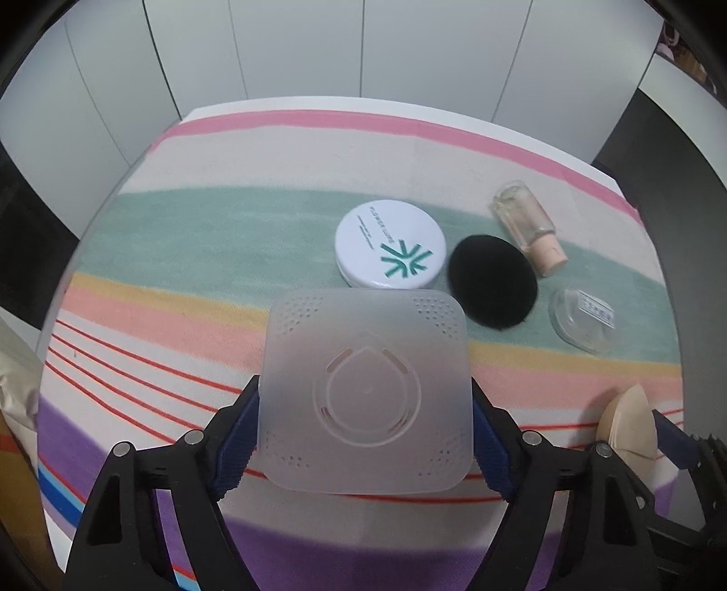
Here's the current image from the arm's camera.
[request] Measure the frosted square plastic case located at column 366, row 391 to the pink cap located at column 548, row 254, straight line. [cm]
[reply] 12.8
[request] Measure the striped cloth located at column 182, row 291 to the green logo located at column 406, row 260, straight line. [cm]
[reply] 12.5
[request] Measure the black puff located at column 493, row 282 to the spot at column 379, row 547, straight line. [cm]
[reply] 14.3
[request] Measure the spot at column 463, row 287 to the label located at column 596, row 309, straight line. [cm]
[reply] 9.2
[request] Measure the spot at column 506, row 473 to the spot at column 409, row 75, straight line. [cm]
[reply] 100.8
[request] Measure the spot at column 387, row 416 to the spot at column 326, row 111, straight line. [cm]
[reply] 25.3
